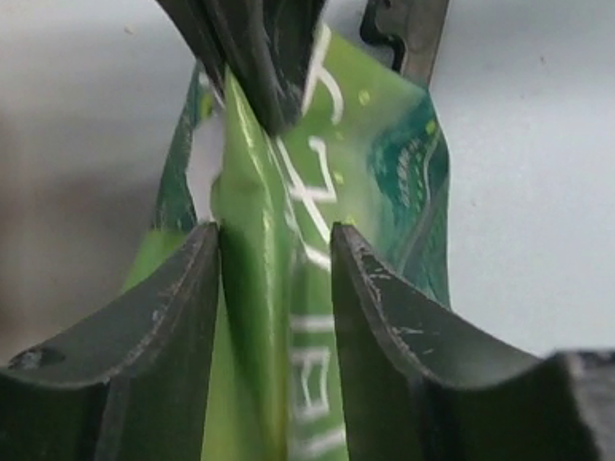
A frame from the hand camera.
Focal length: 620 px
### How far does the green pouch sit to either side of the jaws? Use centimeters. Use a full sentence.
The side offset from the fingertips to the green pouch works out to 2.7 cm right.

### Suppose you drive the end effector forward by 9 cm. Would you still come up short of the green pouch? Reply YES or NO.
NO

